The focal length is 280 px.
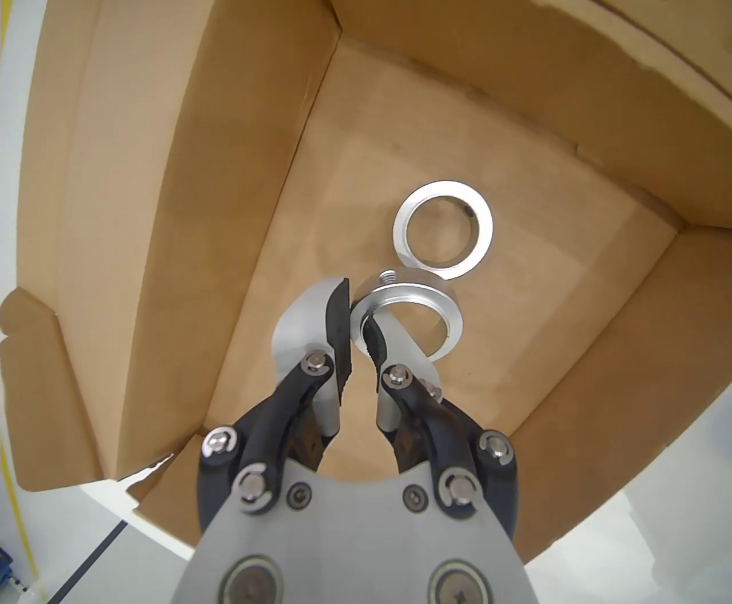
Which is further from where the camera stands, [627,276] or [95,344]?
[95,344]

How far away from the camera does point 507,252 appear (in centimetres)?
14.6

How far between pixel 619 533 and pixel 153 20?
0.435 metres

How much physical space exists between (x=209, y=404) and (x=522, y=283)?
9.41 inches

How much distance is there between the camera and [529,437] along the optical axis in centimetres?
16.4

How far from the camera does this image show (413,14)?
3.72 inches

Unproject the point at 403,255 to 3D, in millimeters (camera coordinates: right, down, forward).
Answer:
(25, -27, 144)

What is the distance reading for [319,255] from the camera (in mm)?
165

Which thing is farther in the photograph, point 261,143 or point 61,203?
point 61,203

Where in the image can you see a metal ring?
[412, 293]

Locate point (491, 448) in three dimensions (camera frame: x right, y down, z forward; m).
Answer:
(0.036, 0.038, 0.072)

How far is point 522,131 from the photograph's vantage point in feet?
0.418

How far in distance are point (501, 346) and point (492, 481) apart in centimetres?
11.1

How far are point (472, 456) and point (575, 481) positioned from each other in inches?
4.44

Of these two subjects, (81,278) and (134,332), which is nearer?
(134,332)

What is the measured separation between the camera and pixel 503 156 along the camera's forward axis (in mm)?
132

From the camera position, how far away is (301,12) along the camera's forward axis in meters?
0.106

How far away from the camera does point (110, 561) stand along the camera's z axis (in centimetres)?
43.2
